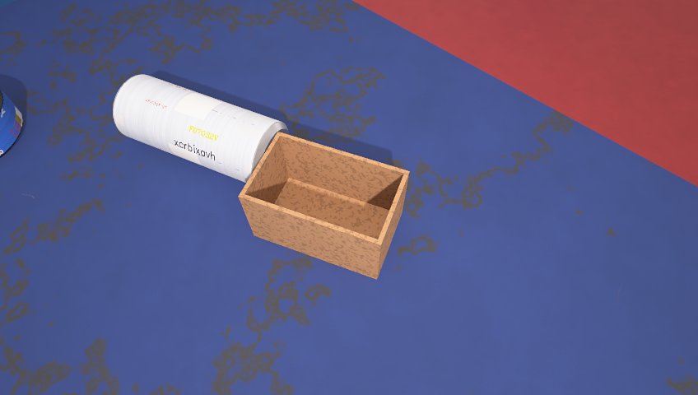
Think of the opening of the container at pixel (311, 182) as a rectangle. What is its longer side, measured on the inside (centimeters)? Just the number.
9.1
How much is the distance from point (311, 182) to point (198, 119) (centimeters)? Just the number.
9.5
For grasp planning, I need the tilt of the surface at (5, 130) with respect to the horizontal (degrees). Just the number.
90
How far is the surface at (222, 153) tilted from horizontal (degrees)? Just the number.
56
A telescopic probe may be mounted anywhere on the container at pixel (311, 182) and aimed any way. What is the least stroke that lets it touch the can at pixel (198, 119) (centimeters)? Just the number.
0.4
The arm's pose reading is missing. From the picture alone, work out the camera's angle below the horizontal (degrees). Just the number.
58
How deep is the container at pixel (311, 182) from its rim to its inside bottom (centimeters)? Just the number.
5.2
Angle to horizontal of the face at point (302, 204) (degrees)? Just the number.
0
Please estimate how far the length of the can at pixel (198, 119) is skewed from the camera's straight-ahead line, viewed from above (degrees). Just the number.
65
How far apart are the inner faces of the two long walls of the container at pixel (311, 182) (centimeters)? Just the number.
5.2
